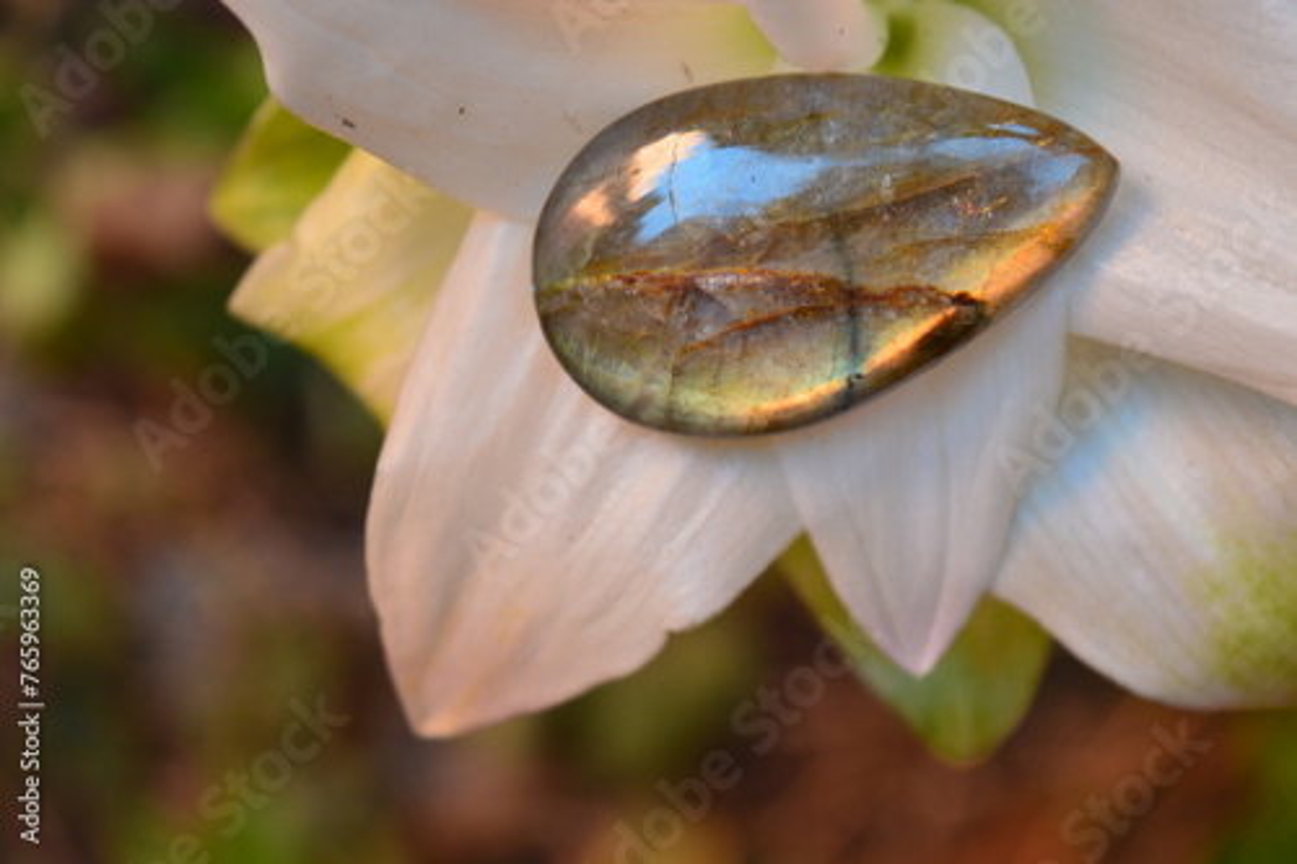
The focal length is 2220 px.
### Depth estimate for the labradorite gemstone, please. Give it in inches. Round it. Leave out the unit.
5

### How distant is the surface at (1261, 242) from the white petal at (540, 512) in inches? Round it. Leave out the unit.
2

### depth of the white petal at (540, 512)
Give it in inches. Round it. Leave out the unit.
5

